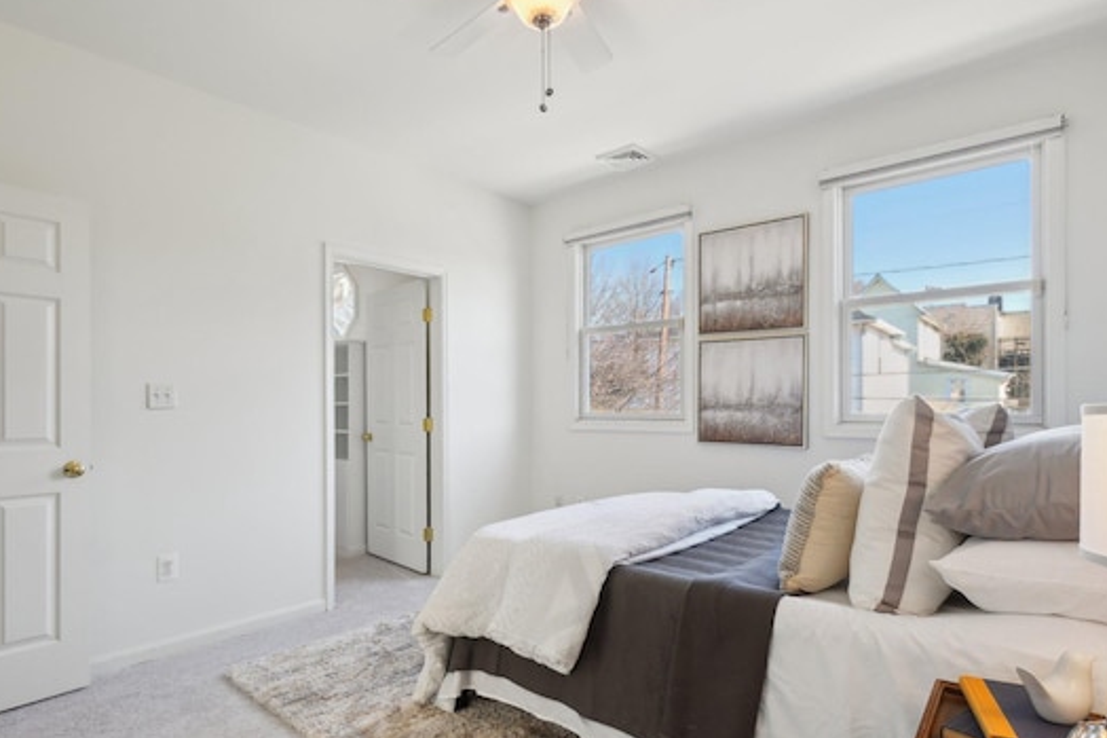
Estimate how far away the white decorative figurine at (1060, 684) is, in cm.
105.2
